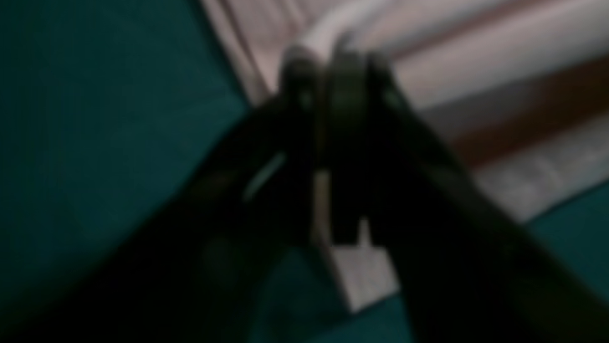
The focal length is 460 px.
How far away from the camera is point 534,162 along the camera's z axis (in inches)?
7.17

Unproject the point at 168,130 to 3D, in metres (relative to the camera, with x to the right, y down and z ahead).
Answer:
(-0.054, -0.017, 0.187)

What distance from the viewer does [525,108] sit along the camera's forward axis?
0.177 meters

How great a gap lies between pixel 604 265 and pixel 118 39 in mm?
228

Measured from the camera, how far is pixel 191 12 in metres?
0.184

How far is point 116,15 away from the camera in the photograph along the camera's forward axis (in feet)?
0.602

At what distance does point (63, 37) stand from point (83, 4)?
1.5 centimetres

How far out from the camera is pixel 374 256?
191 millimetres

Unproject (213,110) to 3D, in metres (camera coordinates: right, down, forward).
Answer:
(-0.036, -0.025, 0.187)

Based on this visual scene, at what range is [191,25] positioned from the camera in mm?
184

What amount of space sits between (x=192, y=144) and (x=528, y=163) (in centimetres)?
13.8

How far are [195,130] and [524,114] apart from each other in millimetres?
134

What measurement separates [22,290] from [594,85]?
244mm

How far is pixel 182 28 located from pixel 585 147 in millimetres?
175

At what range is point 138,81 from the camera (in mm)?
185

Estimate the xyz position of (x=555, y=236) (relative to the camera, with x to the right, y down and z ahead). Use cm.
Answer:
(10.9, 2.8, 19.2)

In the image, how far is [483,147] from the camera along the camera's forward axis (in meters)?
0.179

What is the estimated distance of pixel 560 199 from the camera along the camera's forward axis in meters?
0.187
